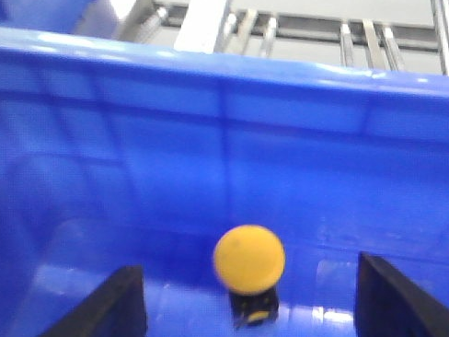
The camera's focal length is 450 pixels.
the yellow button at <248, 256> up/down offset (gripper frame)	Down 5 centimeters
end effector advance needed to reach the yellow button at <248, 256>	10 centimeters
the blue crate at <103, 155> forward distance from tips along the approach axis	15 centimeters
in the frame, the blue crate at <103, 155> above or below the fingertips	Above
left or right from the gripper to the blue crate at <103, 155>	Left
